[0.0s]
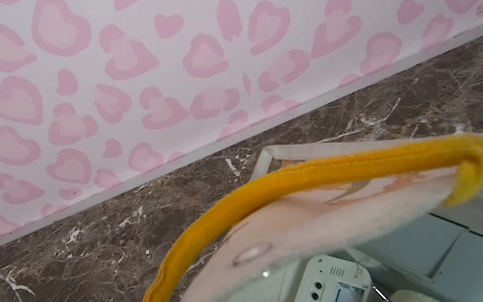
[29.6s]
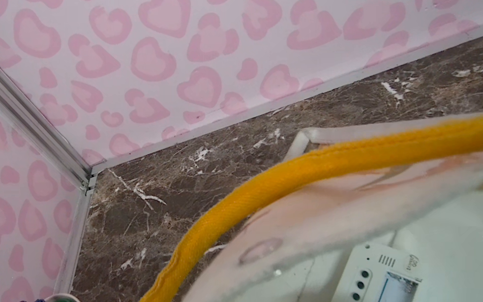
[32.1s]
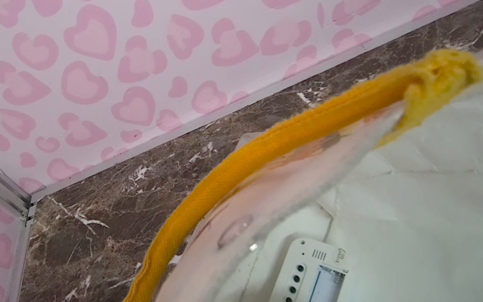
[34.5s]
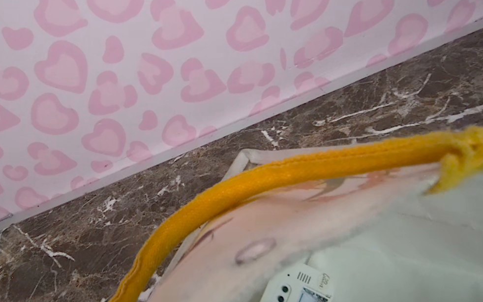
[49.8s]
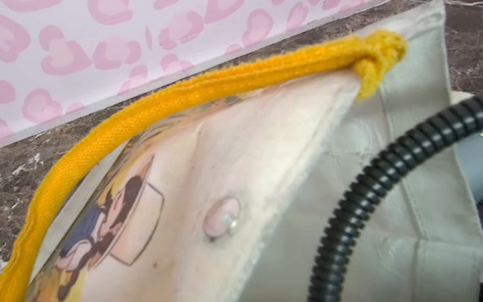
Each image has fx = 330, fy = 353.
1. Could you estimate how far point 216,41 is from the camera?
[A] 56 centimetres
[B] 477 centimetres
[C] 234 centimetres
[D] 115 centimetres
[A]
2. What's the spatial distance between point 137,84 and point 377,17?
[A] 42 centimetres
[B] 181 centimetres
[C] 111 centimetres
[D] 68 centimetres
[A]
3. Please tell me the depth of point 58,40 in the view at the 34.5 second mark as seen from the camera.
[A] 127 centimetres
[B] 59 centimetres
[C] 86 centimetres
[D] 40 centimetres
[D]
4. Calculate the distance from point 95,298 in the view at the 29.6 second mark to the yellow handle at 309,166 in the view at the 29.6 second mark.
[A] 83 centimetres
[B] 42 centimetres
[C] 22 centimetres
[B]
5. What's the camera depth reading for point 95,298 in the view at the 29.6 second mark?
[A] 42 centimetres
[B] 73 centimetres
[A]
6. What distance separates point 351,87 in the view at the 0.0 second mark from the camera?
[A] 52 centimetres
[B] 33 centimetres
[A]
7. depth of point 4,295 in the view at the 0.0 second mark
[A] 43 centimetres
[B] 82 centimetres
[A]
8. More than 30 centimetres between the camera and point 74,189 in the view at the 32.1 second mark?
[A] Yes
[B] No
[A]
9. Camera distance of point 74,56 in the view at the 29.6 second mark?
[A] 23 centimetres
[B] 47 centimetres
[B]
